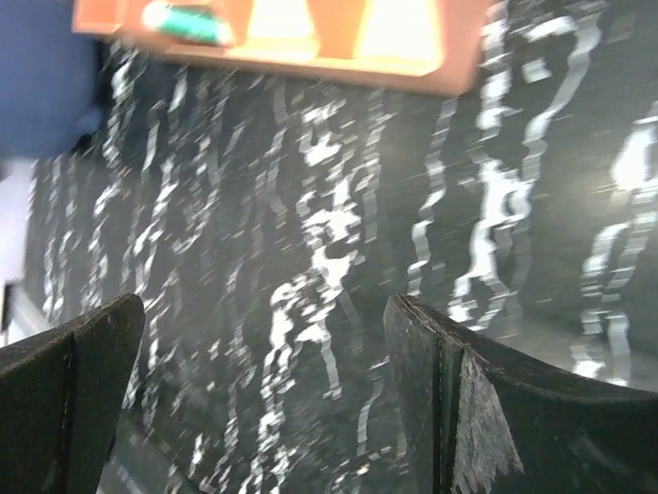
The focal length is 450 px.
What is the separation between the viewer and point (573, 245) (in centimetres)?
22.5

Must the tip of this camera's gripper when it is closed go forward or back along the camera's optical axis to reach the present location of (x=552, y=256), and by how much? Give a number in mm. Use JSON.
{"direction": "forward", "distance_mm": 82}

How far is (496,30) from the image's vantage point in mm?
247

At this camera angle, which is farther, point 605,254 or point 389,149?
point 389,149

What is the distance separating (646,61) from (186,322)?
14.79 inches

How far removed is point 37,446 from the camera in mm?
79

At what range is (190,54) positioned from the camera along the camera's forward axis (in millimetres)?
349

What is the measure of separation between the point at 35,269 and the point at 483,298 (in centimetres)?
68.3

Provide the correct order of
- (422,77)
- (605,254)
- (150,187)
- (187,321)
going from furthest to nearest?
1. (150,187)
2. (187,321)
3. (422,77)
4. (605,254)

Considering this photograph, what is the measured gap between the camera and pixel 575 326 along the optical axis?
0.22 meters

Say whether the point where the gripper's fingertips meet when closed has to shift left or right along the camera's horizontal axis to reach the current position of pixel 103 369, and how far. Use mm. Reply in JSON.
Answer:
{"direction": "left", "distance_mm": 36}

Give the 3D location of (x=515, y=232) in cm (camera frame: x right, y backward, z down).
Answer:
(9.6, -24.0, -0.8)

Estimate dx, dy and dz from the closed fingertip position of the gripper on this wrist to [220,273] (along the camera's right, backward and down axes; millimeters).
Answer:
(-73, -236, 4)

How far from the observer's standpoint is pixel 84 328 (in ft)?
0.33

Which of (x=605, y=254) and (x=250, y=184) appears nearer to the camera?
(x=605, y=254)

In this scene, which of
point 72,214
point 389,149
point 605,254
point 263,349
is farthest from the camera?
point 72,214

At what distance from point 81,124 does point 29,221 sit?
276 mm

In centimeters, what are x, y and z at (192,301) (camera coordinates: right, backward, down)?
(-12.8, -40.8, 5.1)

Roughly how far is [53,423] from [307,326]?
0.24m

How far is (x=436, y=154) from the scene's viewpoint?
0.875ft

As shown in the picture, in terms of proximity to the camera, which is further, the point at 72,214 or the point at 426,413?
the point at 72,214

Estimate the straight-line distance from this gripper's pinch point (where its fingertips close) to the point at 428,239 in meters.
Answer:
0.15

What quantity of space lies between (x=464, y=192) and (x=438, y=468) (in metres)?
0.18

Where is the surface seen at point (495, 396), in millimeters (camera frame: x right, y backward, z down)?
(28, -79, 26)

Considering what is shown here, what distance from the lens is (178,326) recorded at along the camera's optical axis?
0.42 metres

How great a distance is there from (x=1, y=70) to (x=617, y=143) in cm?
51.7

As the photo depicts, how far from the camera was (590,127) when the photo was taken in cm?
22.1
